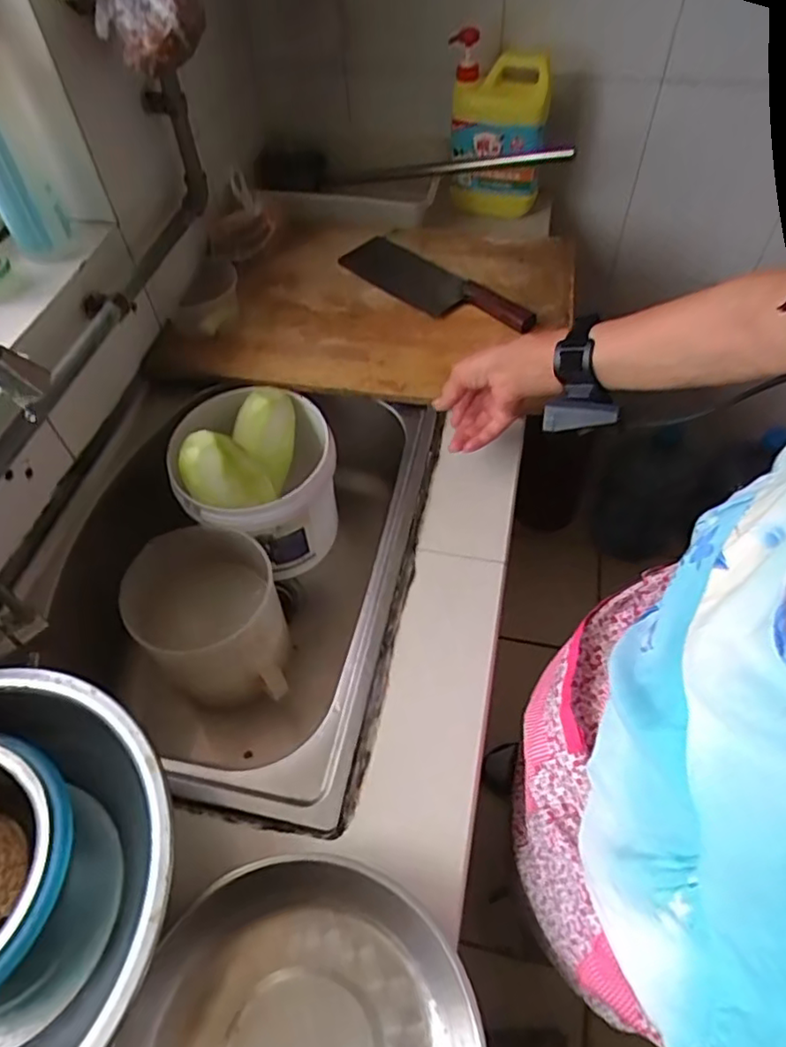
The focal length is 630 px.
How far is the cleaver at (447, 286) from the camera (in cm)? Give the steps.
Edge pixels: (355, 247), (526, 333)
Real span ≈ 27.3 cm
Span in the image = √((526 − 355)² + (333 − 247)²) = 191 px
Depth = focal length × real span / span in the image = 630 × 27.3 / 191 = 90.0 cm
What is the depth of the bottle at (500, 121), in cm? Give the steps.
Edge pixels: (473, 26), (476, 214)
Real span ≈ 28.8 cm
Span in the image = √((476 − 473)² + (214 − 26)²) = 188 px
Depth = focal length × real span / span in the image = 630 × 28.8 / 188 = 96.5 cm
